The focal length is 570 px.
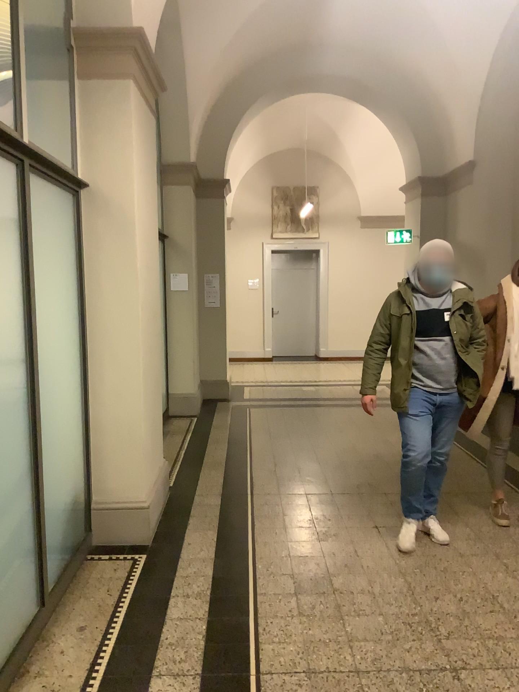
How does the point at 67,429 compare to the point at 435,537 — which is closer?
the point at 67,429

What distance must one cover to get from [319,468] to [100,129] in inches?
125

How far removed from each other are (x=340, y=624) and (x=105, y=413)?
1787mm

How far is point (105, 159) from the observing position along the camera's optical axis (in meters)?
3.41

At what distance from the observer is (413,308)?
3.42 metres

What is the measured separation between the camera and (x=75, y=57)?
3303 millimetres

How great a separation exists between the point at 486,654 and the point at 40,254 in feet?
9.26

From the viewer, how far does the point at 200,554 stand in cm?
338

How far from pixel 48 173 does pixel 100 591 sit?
82.5 inches

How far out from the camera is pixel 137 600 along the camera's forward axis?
9.52 feet

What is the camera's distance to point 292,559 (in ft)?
10.9

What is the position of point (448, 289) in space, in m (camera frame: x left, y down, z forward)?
(-1.15, -0.30, 3.46)

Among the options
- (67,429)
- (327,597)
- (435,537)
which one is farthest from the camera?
(435,537)

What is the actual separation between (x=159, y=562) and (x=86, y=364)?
122cm

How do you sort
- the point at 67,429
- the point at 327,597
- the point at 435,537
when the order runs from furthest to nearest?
the point at 435,537, the point at 67,429, the point at 327,597

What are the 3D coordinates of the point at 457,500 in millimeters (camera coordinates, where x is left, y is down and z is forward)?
(-1468, 1196, 4250)

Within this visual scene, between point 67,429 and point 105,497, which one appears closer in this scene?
point 67,429

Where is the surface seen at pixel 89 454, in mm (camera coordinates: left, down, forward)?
(1044, 714, 3545)

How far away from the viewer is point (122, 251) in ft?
11.6

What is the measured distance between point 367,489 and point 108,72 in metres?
3.39

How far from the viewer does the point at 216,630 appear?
2645 mm

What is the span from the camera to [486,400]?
343 centimetres
